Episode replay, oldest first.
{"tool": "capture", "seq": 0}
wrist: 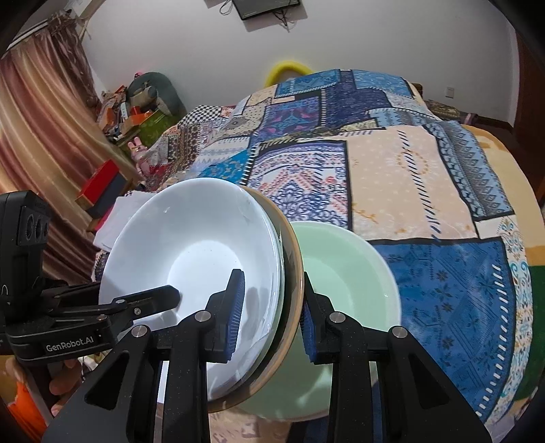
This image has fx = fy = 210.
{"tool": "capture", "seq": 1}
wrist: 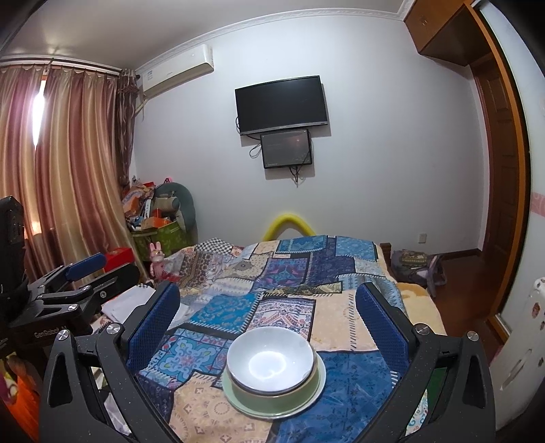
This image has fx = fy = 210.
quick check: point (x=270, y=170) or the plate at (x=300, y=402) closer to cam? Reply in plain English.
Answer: The nearer to the camera, of point (x=270, y=170) and the plate at (x=300, y=402), is the plate at (x=300, y=402).
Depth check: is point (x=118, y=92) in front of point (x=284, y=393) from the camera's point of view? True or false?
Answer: false
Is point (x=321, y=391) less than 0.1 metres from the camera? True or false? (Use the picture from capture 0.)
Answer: false
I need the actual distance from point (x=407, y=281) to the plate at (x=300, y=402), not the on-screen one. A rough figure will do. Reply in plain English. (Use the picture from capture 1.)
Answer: Point (x=407, y=281) and the plate at (x=300, y=402) sit about 1.48 metres from each other.
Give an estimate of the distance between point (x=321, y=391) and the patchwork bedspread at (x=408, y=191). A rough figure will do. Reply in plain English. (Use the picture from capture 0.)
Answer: Taking depth into account, point (x=321, y=391) and the patchwork bedspread at (x=408, y=191) are 0.25 metres apart.
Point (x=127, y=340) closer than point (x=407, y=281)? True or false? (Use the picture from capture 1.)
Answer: true
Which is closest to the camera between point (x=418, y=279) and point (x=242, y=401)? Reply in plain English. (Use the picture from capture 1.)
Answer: Of point (x=418, y=279) and point (x=242, y=401), the lower depth value goes to point (x=242, y=401).
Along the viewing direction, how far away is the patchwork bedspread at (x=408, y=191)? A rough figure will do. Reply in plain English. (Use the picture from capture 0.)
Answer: The distance from the camera to the patchwork bedspread at (x=408, y=191) comes out to 0.22 metres.
